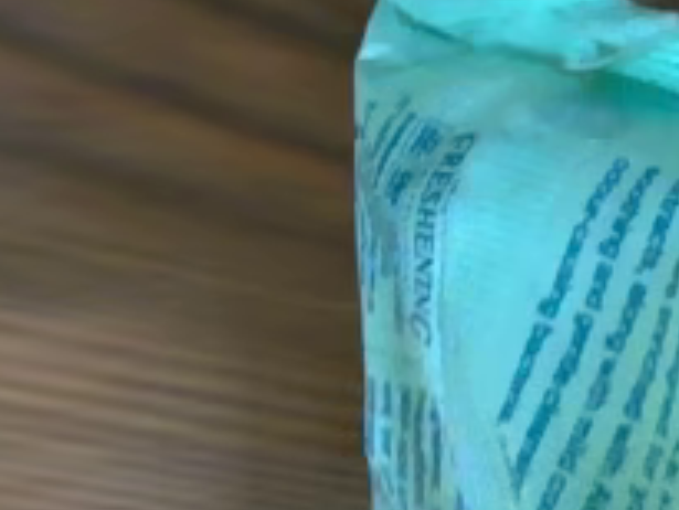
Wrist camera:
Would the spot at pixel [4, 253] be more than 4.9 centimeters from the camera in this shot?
yes
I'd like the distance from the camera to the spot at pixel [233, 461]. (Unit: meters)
approximately 0.128 meters
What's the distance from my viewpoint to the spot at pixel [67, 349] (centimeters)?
approximately 12.4 centimeters
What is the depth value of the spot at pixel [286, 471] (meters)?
approximately 0.129 meters
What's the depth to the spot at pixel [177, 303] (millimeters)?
approximately 124 millimeters
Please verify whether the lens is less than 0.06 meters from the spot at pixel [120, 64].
no
